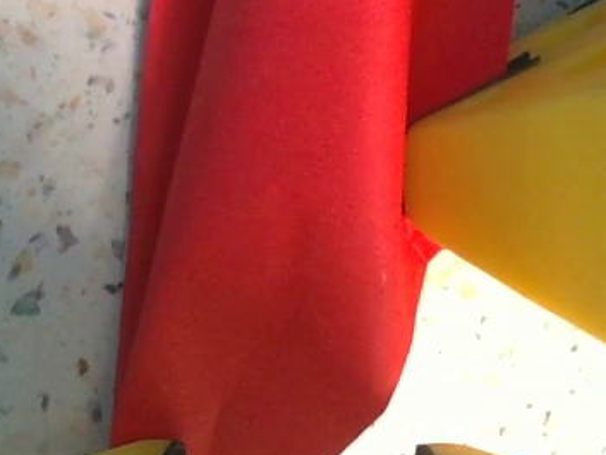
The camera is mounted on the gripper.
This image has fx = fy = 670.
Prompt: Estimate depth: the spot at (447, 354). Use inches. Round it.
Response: 5 in

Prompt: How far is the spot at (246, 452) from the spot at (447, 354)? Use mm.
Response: 48 mm

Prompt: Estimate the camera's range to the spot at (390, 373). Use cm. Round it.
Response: 9 cm

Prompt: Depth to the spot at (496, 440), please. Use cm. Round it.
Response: 14 cm

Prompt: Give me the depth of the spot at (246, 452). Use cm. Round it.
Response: 9 cm

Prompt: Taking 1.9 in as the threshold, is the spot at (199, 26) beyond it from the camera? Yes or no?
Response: Yes

